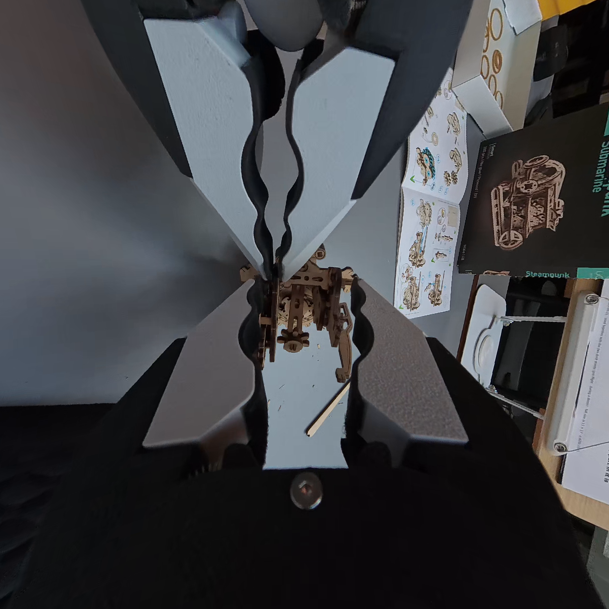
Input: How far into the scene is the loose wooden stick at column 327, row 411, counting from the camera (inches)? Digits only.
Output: 10.5
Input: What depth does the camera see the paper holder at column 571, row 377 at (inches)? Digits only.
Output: 13.2
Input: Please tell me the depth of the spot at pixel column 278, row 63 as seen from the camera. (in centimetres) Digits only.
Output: 9.6
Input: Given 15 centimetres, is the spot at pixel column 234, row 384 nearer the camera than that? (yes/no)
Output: yes
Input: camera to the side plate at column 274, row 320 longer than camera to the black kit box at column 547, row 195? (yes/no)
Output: no
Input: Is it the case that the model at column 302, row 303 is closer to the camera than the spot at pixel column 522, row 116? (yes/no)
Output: yes
